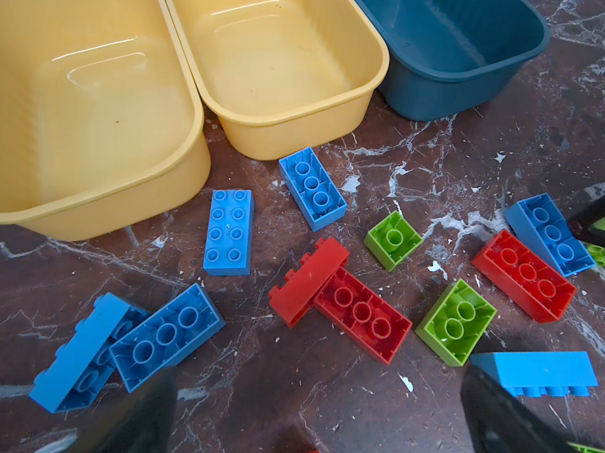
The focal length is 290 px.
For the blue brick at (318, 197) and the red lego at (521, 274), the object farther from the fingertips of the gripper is the red lego.
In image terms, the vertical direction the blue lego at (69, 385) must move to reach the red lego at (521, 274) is up.
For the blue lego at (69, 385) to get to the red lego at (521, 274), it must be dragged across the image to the right.
